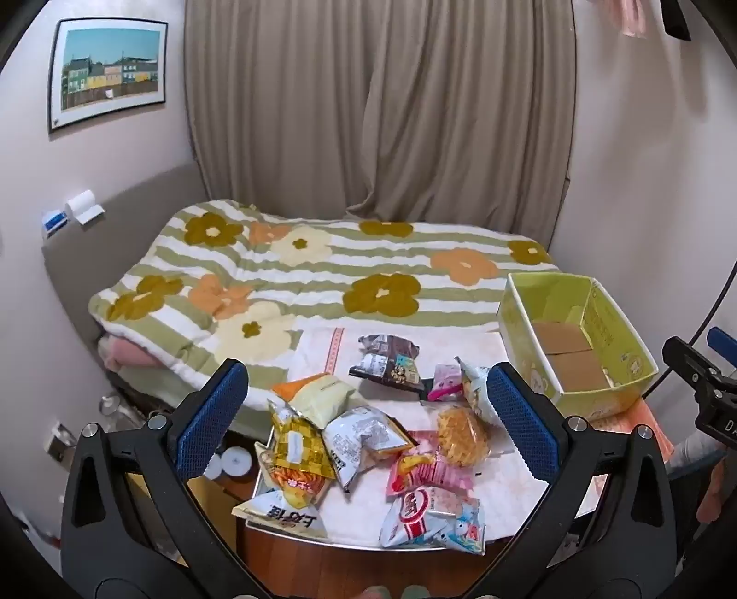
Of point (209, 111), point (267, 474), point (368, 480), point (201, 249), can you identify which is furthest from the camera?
point (209, 111)

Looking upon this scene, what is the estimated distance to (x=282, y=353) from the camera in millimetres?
742

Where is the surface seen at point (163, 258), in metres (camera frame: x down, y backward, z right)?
(-0.099, -0.983, -0.880)

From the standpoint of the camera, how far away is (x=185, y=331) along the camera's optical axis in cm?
71.8

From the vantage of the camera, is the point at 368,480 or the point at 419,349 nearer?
the point at 368,480

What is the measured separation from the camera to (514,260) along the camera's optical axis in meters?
1.215

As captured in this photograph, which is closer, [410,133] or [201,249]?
[201,249]

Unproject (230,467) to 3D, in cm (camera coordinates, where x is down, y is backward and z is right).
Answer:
(68.0, -78.3, -50.9)

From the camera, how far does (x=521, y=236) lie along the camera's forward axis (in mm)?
1449

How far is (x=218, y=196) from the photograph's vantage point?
160.5 cm

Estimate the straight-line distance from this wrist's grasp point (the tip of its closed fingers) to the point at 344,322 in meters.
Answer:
0.736

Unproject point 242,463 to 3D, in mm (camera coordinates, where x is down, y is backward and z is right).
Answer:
(662, -806, -460)

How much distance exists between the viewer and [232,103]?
1.257 meters

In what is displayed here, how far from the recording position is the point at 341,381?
1.381ft

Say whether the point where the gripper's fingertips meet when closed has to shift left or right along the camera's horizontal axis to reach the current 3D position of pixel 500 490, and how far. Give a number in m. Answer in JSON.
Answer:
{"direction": "right", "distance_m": 0.191}

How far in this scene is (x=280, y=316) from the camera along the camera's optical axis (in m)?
0.880

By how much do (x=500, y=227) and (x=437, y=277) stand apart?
818mm

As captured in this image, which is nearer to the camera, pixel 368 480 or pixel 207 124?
pixel 368 480

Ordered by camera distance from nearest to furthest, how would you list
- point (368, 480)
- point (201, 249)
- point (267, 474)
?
1. point (267, 474)
2. point (368, 480)
3. point (201, 249)

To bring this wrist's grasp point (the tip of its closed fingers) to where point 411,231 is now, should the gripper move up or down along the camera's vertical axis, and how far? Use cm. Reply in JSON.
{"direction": "up", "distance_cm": 28.6}

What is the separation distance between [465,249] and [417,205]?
49.7 cm

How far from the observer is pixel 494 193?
59.79 inches

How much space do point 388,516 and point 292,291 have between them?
2.777 ft

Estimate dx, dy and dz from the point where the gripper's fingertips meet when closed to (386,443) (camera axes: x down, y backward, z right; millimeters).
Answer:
(171, -187, 23)

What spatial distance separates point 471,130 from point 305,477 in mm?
1590

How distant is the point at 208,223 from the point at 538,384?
1455mm

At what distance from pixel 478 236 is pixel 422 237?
306 mm
